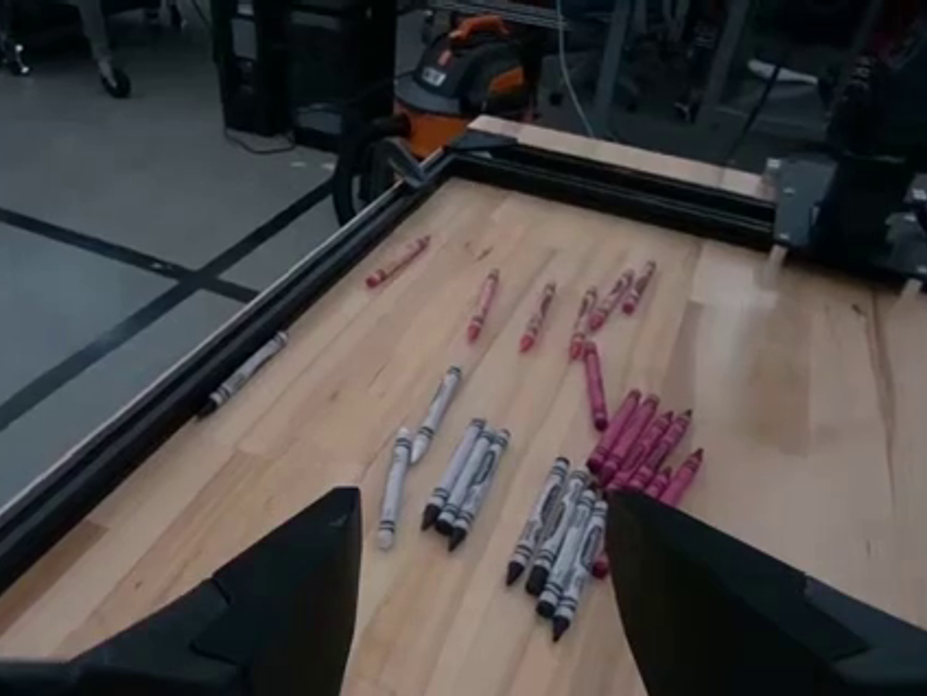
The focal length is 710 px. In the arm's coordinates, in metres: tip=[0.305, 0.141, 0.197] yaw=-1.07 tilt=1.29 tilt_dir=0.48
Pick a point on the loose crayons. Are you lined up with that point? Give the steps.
Loose crayons: at (571, 473)
Going straight down, the gripper lands: below the image
Gap right in the image ~ 0.074 m
Gap up in the image ~ 0.213 m
Image right, in the arm's axes = (cos(yaw), sin(yaw)) = (cos(-1.07), sin(-1.07)) = (0.480, -0.877)
Image up, in the arm's axes = (-sin(yaw), cos(yaw)) = (0.877, 0.480)
Move = gap right * image right + gap up * image up = 0.074 * (0.480, -0.877) + 0.213 * (0.877, 0.480) = (0.222, 0.037) m
Goal = tip + move = (0.305, 0.141) + (0.222, 0.037) = (0.527, 0.178) m
Distance to move = sqrt(0.222**2 + 0.037**2) = 0.225 m
Lined up (within 0.02 m)? 0.225 >= 0.02, so no
